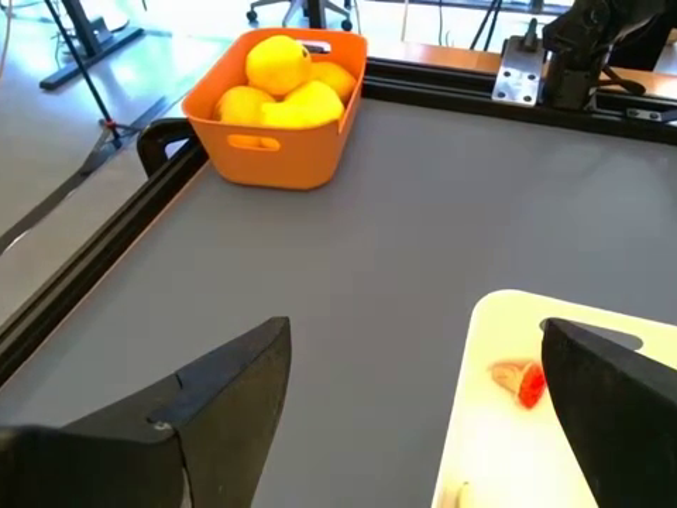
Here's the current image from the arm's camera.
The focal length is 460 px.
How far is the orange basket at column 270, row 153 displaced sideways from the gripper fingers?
11.1 cm to the left
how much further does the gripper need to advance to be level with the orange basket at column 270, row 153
32.5 cm
